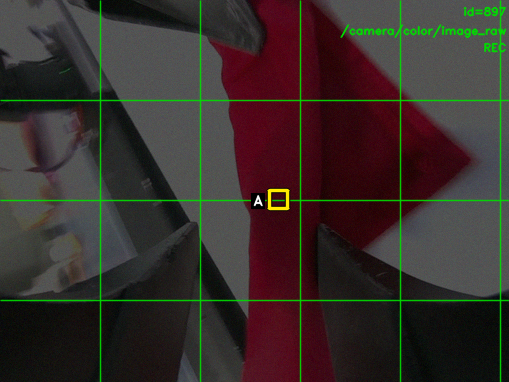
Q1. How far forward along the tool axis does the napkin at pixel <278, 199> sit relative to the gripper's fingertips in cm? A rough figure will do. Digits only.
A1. 1

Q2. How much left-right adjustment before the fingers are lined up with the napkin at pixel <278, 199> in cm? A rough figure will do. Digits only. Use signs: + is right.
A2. +1

